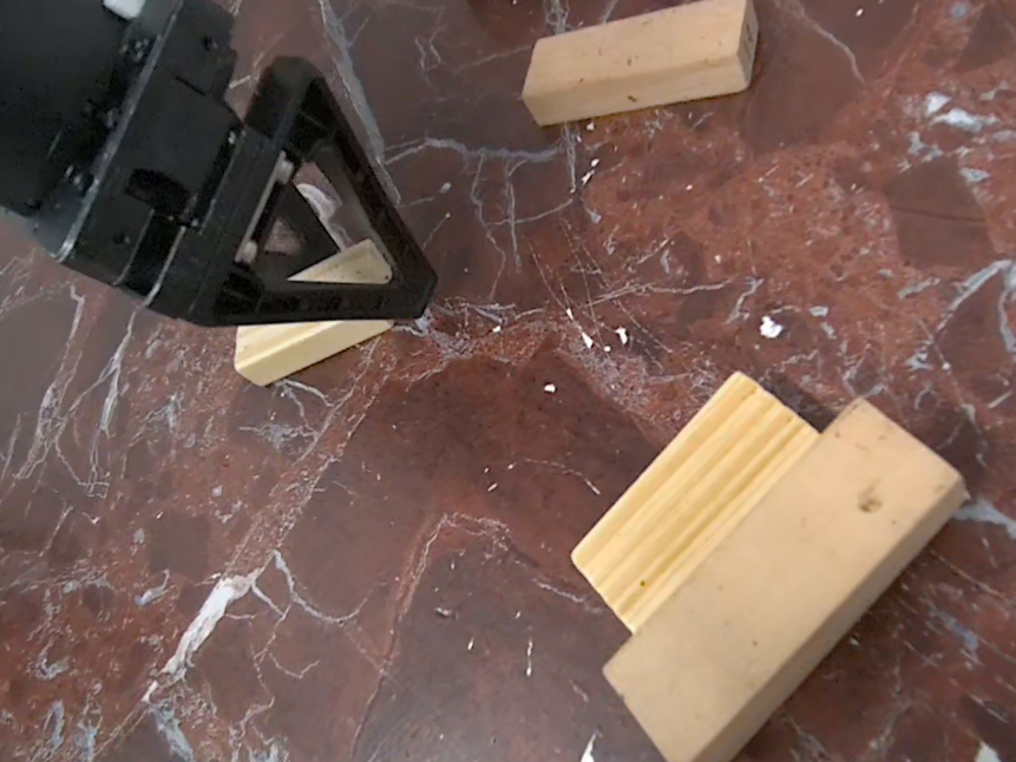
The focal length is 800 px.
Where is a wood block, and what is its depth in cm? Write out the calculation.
Position in the image: (663, 57)
Opposite edges: (523, 92), (755, 38)
Apparent size = √((755 − 523)² + (92 − 38)²) = 238 px
Real size ≈ 7.7 cm
Depth = focal length × real size / apparent size = 800 × 7.7 / 238 = 25.9 cm
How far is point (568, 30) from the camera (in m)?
0.300
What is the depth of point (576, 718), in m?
0.194
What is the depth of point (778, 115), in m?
0.239
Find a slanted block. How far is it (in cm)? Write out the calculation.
Position in the image: (766, 529)
Opposite edges: (618, 691), (875, 408)
Apparent size = √((875 − 618)² + (691 − 408)²) = 382 px
Real size ≈ 7.4 cm
Depth = focal length × real size / apparent size = 800 × 7.4 / 382 = 15.5 cm
